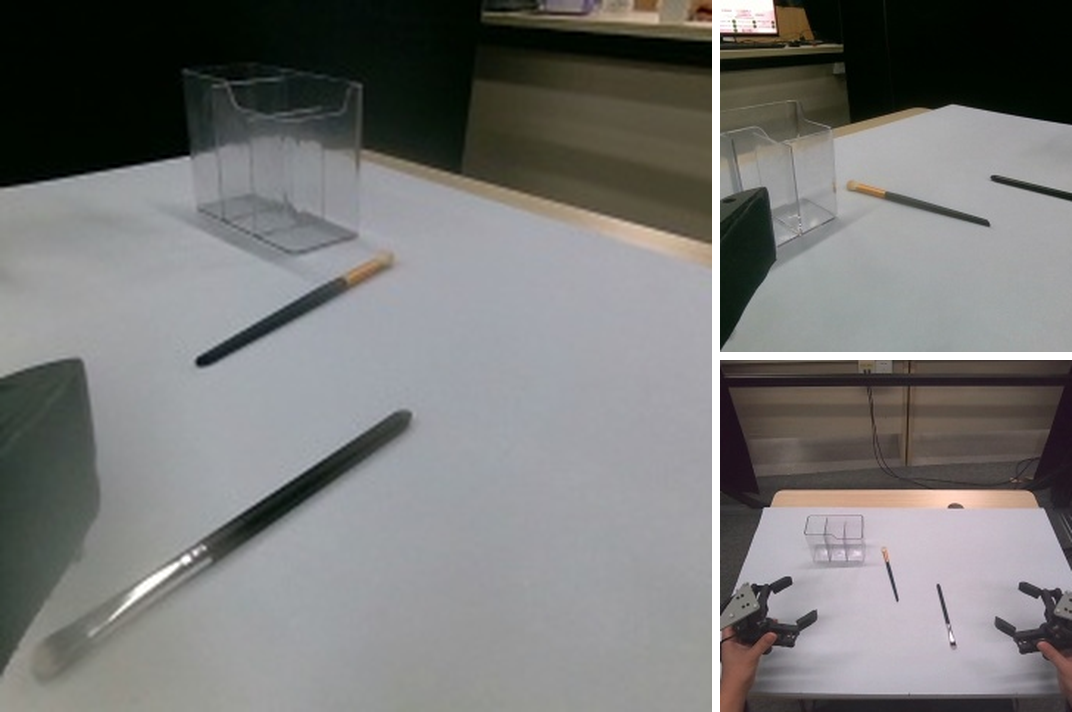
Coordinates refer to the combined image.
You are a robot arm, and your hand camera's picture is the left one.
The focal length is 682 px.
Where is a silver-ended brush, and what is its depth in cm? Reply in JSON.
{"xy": [235, 532], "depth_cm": 22.1}
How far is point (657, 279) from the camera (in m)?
0.410
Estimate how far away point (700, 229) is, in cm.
149.6
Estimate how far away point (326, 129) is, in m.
0.414
